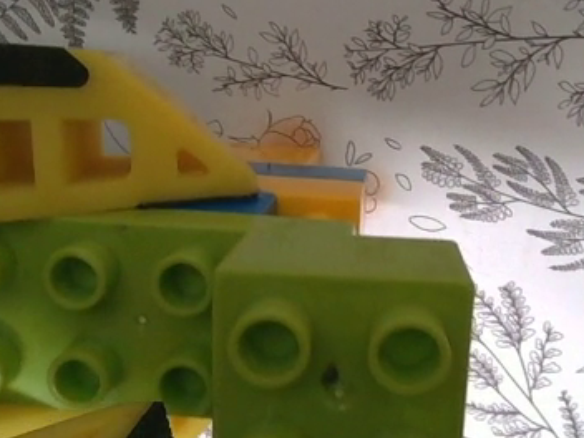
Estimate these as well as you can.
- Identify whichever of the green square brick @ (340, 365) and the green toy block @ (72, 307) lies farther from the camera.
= green toy block
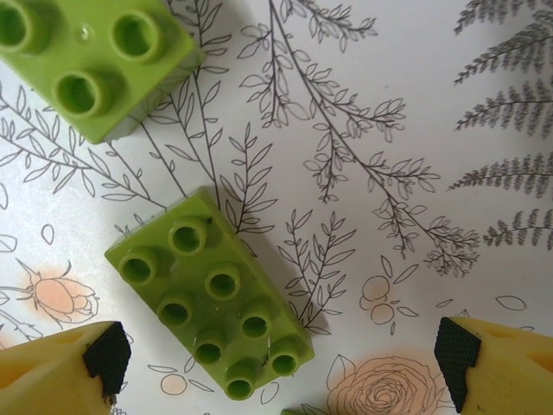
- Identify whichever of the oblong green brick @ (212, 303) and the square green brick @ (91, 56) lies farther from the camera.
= oblong green brick
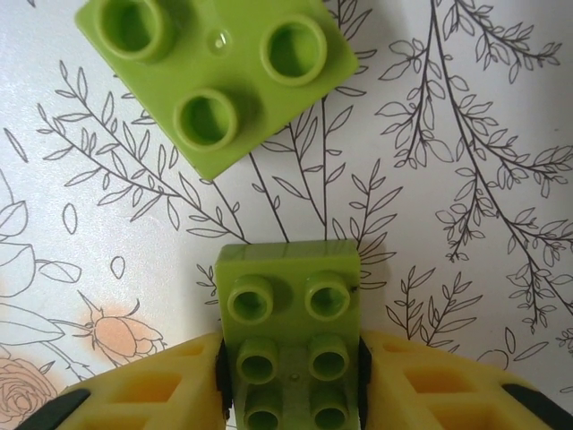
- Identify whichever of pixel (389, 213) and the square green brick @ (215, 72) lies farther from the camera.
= pixel (389, 213)
